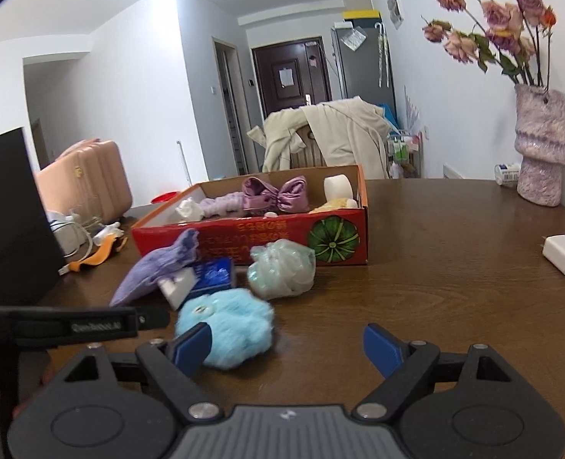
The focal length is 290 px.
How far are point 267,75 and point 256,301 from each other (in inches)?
185.71

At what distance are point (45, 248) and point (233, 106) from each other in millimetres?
3677

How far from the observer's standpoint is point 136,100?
256.8cm

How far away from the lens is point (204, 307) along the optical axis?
230 mm

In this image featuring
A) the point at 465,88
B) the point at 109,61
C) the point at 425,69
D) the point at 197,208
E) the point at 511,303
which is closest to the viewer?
the point at 511,303

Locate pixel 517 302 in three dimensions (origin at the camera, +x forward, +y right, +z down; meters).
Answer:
(0.201, 0.230, 0.064)

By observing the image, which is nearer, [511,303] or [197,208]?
[511,303]

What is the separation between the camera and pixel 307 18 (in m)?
3.57

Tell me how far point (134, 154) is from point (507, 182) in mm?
3293

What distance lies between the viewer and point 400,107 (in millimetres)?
2275

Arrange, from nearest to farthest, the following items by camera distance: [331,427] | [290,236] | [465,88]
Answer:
[331,427] < [290,236] < [465,88]

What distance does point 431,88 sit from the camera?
1.27m

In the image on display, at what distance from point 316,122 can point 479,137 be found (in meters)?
0.63

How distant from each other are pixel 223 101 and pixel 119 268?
3.26 meters

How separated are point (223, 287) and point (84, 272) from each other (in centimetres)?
34.2

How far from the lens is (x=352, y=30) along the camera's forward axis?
2.27 m

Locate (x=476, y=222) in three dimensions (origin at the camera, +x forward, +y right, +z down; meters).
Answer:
(0.361, 0.292, -0.018)

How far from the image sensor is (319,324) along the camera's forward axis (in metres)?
0.24

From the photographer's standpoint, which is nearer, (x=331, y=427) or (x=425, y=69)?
(x=331, y=427)

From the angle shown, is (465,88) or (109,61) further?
(109,61)

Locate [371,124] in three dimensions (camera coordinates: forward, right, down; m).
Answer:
(0.985, 0.329, -0.401)

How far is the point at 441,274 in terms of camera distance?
0.27m

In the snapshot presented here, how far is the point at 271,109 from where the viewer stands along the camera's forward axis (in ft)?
14.51
